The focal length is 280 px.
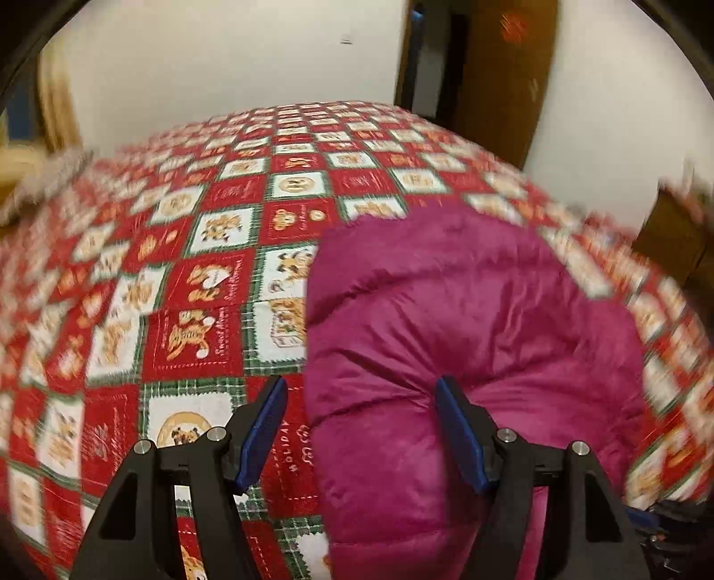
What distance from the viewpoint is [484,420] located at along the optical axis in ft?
0.265

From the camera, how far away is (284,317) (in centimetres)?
23.8

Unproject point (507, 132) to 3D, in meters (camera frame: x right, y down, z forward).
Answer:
(1.133, -1.322, 1.555)

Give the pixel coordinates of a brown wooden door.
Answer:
(504,76)

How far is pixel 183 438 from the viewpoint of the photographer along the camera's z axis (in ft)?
0.507

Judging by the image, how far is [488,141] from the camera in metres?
1.774

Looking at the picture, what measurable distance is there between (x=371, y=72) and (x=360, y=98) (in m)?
0.232

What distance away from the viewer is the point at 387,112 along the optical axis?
2.723 ft

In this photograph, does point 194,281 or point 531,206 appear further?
point 531,206

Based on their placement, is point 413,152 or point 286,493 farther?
point 413,152

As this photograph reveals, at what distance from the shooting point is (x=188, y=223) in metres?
0.309

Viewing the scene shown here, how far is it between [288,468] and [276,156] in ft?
1.654

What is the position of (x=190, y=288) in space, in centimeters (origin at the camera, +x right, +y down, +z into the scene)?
(-17.0, -1.7, 23.9)

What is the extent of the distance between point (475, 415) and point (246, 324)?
202mm

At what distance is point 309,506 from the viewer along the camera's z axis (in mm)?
142

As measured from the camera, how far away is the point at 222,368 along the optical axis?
197 millimetres

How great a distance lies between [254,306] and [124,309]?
154 millimetres
